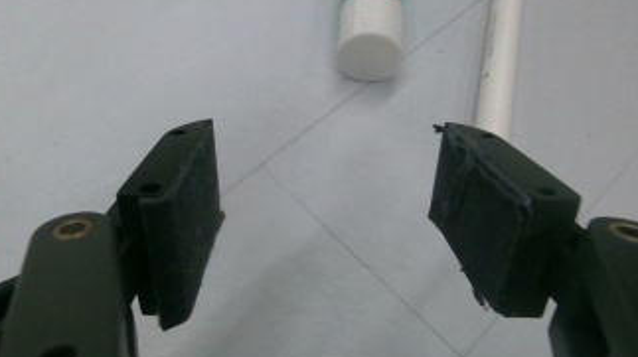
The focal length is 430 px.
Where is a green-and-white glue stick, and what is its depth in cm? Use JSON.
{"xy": [370, 4], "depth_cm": 16.4}
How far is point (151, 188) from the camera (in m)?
0.075
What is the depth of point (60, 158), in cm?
16.3
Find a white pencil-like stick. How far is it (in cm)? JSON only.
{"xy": [500, 48], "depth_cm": 17.1}
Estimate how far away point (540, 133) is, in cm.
16.2
